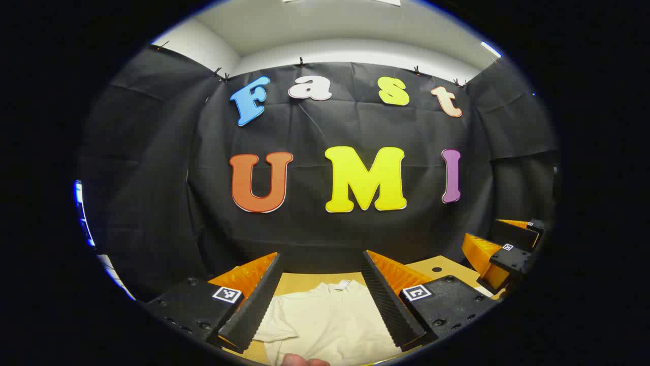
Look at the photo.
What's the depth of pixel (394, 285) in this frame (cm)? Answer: ~8.0 centimeters
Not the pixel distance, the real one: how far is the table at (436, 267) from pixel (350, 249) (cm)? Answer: ~47.4 centimeters
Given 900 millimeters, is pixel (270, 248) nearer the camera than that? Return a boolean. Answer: true
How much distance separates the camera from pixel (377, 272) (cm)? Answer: ~10.0 centimeters
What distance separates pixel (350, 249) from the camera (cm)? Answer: ~65.4 centimeters
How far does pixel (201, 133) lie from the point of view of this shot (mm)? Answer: ~647 millimeters
